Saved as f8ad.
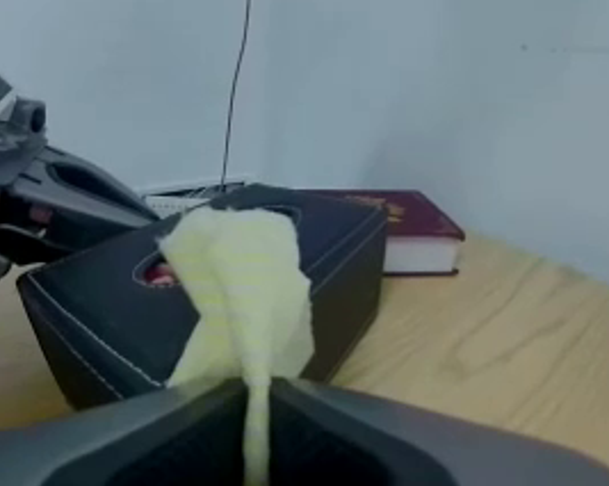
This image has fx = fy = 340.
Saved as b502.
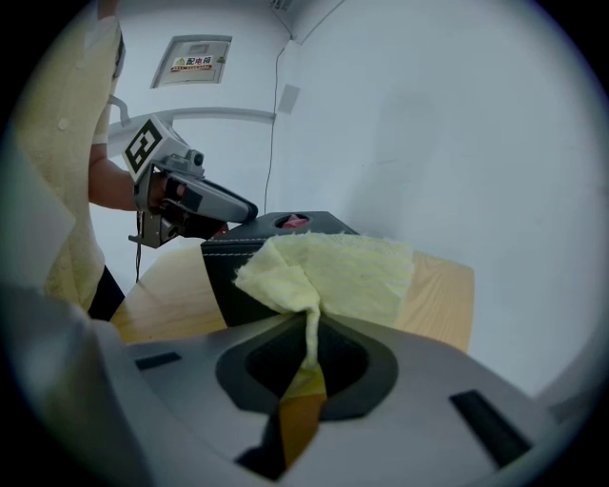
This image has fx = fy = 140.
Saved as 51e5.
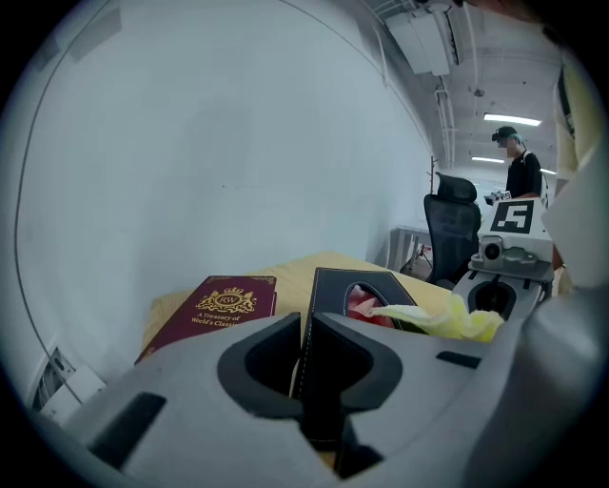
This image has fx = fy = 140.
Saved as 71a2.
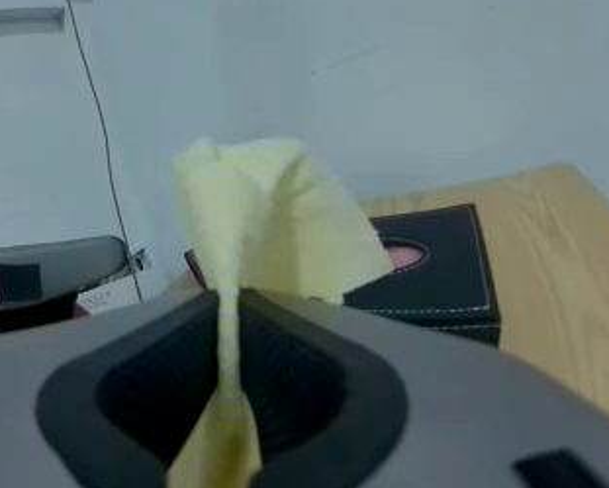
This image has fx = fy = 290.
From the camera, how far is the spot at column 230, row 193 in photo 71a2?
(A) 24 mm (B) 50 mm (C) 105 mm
C

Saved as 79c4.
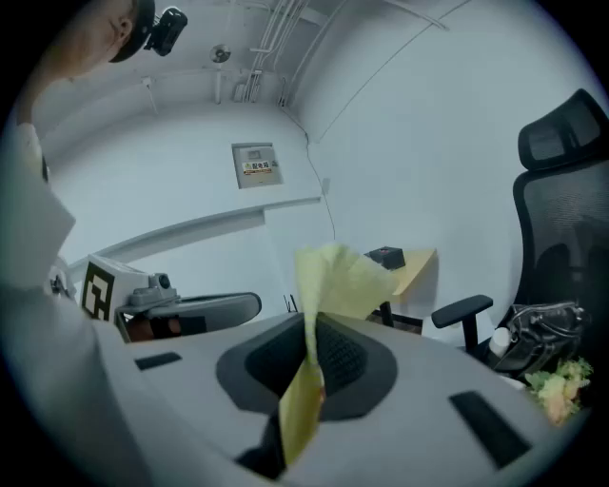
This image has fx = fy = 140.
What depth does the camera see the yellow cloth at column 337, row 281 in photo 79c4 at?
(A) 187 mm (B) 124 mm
B

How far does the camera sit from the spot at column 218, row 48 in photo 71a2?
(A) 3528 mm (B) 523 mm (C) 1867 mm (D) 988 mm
B

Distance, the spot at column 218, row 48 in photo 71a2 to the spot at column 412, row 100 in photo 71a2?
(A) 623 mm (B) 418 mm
B

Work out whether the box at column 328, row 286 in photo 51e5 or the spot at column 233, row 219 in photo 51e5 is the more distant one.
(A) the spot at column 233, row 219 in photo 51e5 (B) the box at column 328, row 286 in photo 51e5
A

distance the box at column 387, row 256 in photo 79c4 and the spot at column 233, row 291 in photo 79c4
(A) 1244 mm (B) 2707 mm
A

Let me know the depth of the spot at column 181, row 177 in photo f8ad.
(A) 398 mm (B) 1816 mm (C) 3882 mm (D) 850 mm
D

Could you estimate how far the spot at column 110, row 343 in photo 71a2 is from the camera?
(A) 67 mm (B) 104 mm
A

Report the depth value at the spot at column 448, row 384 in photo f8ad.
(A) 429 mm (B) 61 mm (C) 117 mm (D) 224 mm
D

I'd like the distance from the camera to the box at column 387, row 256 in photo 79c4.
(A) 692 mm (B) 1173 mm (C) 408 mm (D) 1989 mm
A

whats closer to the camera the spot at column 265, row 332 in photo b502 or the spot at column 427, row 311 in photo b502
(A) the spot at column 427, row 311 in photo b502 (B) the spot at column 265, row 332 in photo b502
B

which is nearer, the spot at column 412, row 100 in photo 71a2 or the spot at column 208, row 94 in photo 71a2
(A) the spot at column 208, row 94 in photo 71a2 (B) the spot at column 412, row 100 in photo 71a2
B

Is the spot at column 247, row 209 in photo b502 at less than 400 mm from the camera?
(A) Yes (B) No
A

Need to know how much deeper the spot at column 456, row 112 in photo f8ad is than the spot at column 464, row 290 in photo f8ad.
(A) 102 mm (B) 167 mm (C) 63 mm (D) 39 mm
B

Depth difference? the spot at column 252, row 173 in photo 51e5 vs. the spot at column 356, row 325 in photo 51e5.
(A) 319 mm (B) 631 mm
A

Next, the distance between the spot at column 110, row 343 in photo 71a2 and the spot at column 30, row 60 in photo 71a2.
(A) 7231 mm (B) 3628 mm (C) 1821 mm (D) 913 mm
D

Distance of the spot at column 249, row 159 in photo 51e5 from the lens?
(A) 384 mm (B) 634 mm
A

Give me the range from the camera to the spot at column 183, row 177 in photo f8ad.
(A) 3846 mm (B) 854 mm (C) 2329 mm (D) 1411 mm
B

